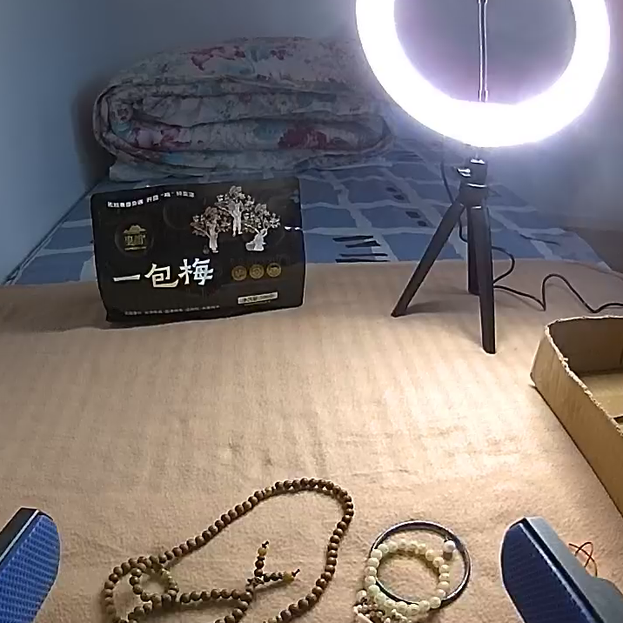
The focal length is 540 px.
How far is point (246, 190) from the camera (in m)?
0.569
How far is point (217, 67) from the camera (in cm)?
107.6
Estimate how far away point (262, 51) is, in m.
1.077
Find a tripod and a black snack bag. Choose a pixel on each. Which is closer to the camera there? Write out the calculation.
Tripod: at (472, 194), depth ≈ 52.0 cm
Black snack bag: at (217, 249), depth ≈ 58.7 cm
Compare the depths: 52.0 < 58.7
Closer: tripod
